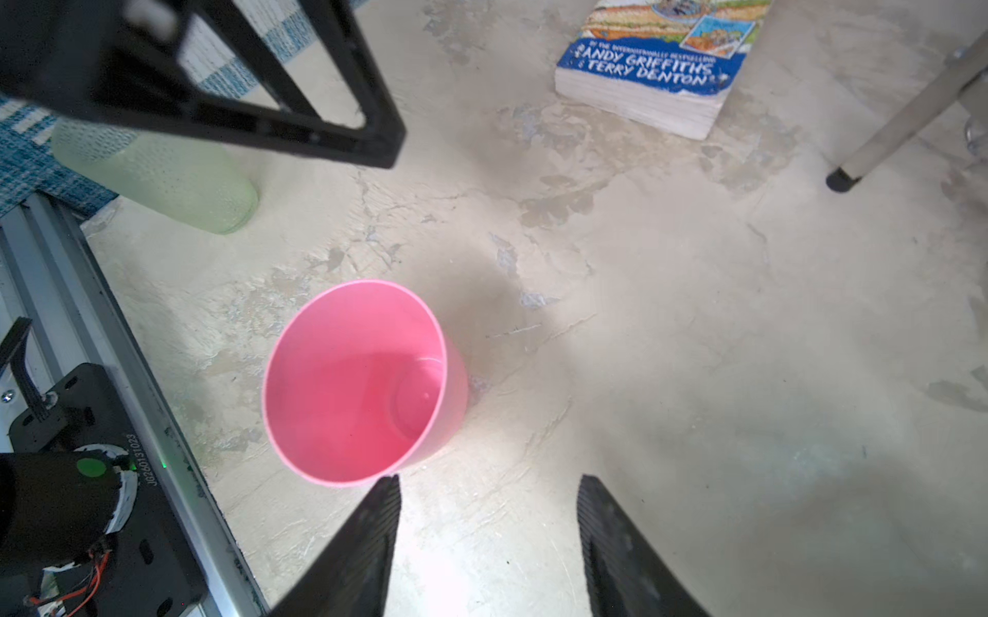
If the book at pixel (653,60) is struck on the side facing away from the pink cup at pixel (365,378), which way does it get knocked from the camera's view, left or right? Return JSON.
=> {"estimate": "left"}
In which direction, left or right, would the book at pixel (653,60) travel across the frame if it were brought toward the middle? Return JSON.
=> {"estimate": "left"}
When packing items in order from the camera's right side to its left side, would the gripper be packed after the pink cup at pixel (365,378)? Return JSON.
=> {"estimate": "no"}
